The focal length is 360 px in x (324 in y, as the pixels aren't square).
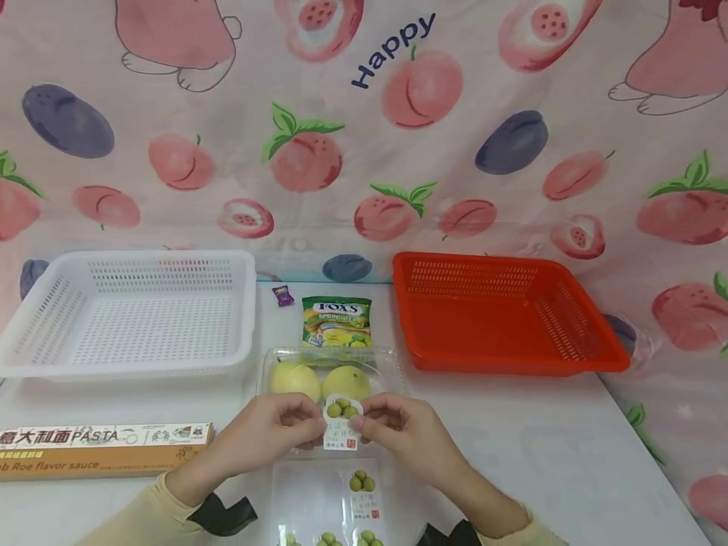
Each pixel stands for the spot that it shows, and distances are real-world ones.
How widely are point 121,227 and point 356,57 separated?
485 mm

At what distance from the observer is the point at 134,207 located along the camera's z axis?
0.56 meters

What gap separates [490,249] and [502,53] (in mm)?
387

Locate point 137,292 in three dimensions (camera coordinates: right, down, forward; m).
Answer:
(-0.441, 0.043, 0.666)

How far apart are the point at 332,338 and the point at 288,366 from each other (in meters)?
0.11

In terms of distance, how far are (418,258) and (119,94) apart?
0.55 meters

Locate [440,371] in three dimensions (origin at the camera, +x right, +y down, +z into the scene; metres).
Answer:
(0.133, 0.194, 0.661)

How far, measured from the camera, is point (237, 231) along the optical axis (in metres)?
0.63

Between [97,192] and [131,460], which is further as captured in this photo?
[97,192]

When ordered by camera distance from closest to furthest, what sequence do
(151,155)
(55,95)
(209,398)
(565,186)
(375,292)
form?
1. (55,95)
2. (151,155)
3. (209,398)
4. (565,186)
5. (375,292)

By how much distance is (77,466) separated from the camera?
0.43 metres

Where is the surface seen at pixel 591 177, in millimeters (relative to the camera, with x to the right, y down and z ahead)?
(360, -169, 625)

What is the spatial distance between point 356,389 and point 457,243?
1.217 ft

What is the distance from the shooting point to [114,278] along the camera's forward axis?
64.6 centimetres

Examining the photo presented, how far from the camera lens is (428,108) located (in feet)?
1.63

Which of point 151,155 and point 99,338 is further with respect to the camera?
point 99,338

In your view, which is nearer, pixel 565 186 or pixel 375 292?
pixel 565 186

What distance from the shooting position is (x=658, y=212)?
22.63 inches

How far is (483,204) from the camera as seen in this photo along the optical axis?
0.65 meters

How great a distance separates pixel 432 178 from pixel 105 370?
0.61m

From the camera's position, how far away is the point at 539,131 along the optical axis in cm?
54.8

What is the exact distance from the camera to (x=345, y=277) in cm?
76.4

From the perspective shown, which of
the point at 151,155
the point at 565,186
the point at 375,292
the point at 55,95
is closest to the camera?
the point at 55,95
